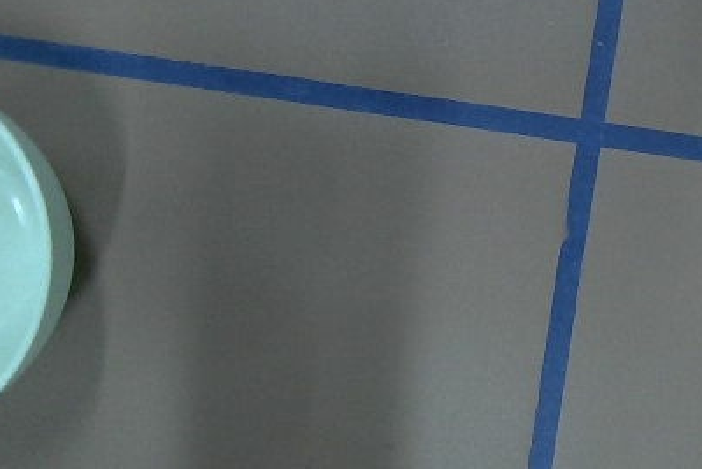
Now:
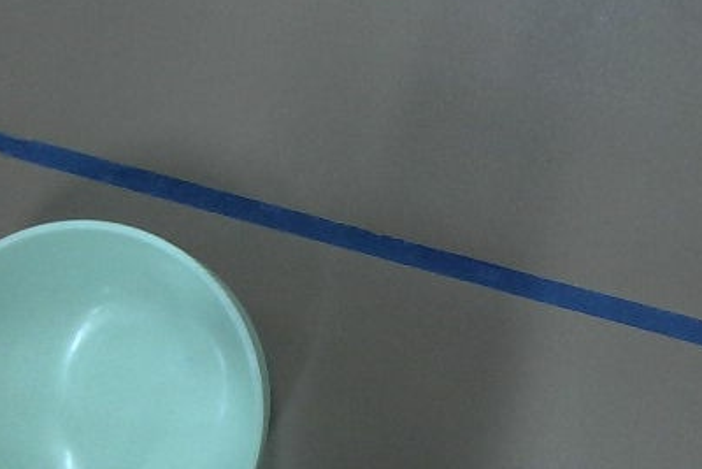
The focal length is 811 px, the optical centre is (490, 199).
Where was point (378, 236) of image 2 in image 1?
[178, 62]
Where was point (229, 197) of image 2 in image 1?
[18, 39]
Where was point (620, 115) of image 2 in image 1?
out of view
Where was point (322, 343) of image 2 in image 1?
[135, 177]
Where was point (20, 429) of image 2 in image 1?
out of view
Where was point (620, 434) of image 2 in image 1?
[446, 231]
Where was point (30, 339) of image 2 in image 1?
out of view
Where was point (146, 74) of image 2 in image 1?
out of view
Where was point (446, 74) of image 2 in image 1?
out of view
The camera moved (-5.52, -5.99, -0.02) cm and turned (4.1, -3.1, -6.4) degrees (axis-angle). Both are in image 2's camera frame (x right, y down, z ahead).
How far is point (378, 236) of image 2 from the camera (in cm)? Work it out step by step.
In image 1: (178, 62)
Lens distortion: small
Corrected for the turn = (178, 62) rotated by (-4.1, 3.1, 6.4) degrees = (244, 93)
Disparity in y = 93 − 236 = -143 px
Pixels from centre = 93 − 199 = -106 px
Depth = (focal length × move down − pixels from centre × move ahead) ÷ disparity = (811 × (-5.99) − (-106) × (-0.02)) ÷ (-143) = (-4857.89 − 2.12) ÷ (-143) = -4860.01 ÷ (-143) = 34.0 cm
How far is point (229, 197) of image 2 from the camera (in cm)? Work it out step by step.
In image 1: (18, 39)
Lens distortion: small
Corrected for the turn = (18, 39) rotated by (-4.1, 3.1, 6.4) degrees = (97, 55)
Disparity in y = 55 − 197 = -142 px
Pixels from centre = 55 − 199 = -144 px
Depth = (focal length × move down − pixels from centre × move ahead) ÷ disparity = (811 × (-5.99) − (-144) × (-0.02)) ÷ (-142) = (-4857.89 − 2.88) ÷ (-142) = -4860.77 ÷ (-142) = 34.2 cm
